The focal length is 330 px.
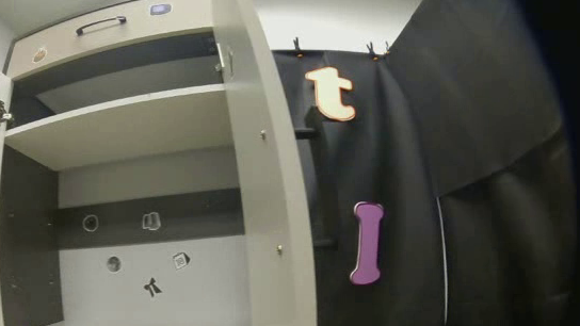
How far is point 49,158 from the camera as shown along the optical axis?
63.2cm

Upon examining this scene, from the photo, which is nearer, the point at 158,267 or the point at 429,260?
the point at 158,267

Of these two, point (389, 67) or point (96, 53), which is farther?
point (389, 67)

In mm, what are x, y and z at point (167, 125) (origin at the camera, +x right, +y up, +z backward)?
(-238, 94, -624)

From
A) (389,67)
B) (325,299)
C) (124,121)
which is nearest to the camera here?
(124,121)

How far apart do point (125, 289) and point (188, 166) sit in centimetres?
37.5

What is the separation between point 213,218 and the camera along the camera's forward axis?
2.362 ft

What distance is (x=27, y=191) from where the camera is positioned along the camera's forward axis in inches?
21.65

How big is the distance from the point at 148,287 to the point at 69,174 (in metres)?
0.42

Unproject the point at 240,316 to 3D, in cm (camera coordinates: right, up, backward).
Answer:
(-9.6, -38.3, -63.5)

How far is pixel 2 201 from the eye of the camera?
451mm

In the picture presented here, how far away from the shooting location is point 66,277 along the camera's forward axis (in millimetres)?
625

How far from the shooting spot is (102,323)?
58.3cm

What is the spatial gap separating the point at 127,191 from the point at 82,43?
0.45 metres

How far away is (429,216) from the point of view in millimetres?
1024

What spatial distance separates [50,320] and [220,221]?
0.50 meters

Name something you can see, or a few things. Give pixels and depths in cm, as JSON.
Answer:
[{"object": "cabinet", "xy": [125, 269], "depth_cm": 65.1}]

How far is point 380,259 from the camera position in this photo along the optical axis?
94.5 centimetres
